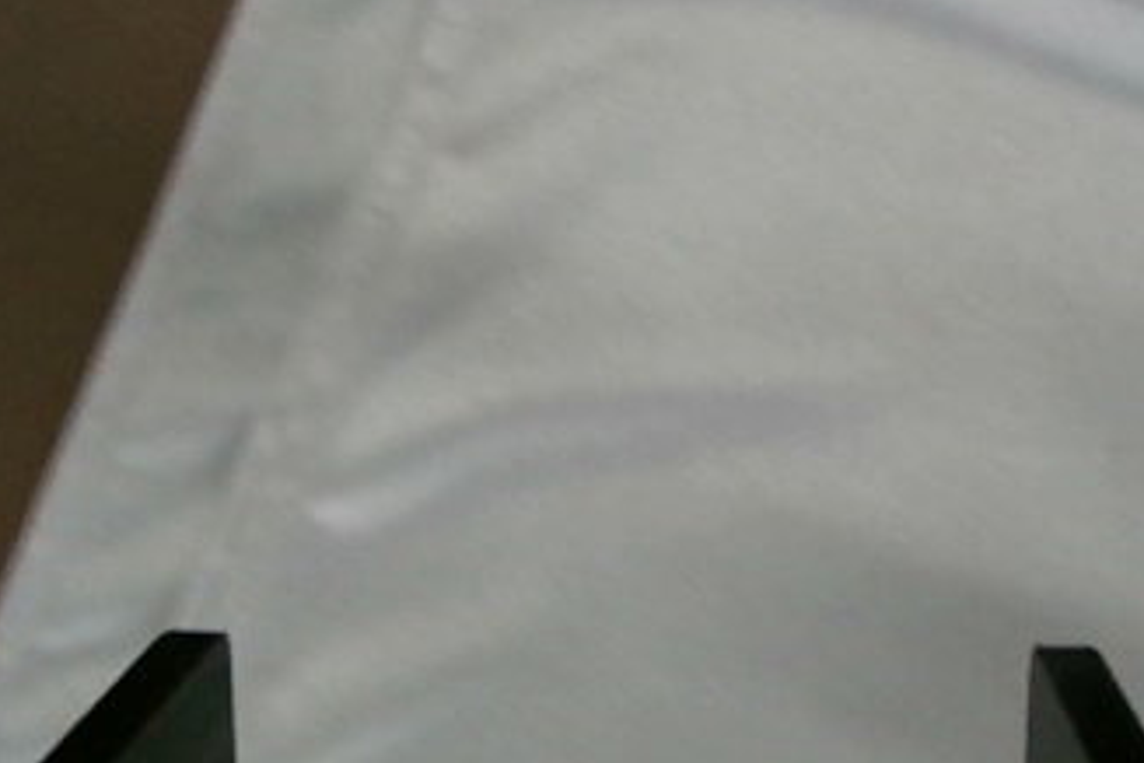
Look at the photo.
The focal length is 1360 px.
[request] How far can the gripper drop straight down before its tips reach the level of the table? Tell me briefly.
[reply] I'd estimate 14.9 centimeters.
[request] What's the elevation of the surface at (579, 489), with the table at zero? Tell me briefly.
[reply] Its height is 0.0 centimeters.
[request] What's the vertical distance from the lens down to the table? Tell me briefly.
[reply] The camera is at 31.1 centimeters.
